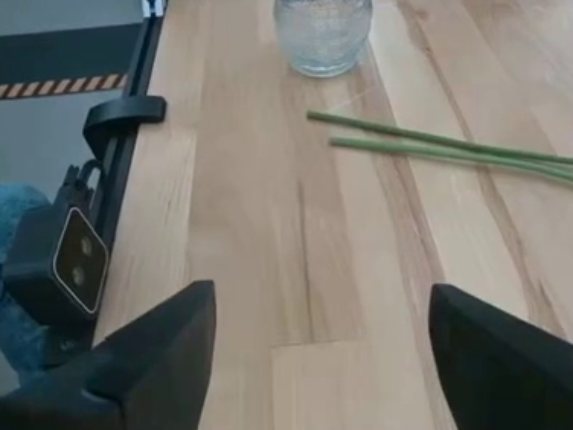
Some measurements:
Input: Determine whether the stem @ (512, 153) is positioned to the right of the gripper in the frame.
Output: yes
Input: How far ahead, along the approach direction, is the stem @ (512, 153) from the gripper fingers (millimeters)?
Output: The remaining forward travel before the fingers are even with the stem @ (512, 153) is 213 mm.
